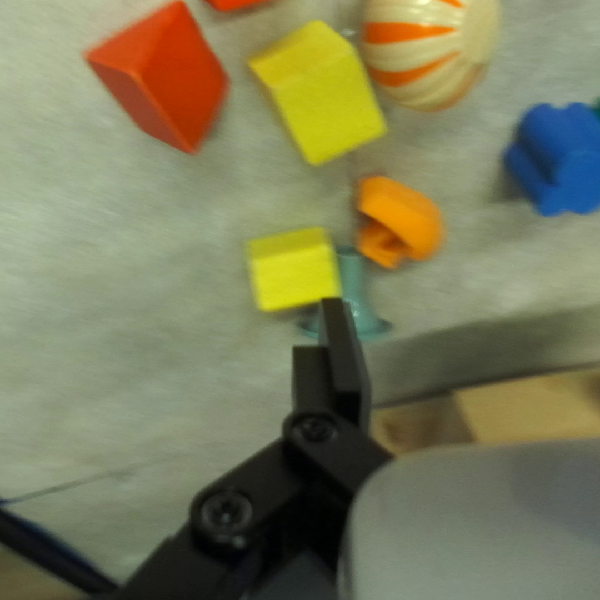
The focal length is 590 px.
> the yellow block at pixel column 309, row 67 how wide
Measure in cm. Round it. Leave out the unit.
3
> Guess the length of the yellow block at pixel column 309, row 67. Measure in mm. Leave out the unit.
49
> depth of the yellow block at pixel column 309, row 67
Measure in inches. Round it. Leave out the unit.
8
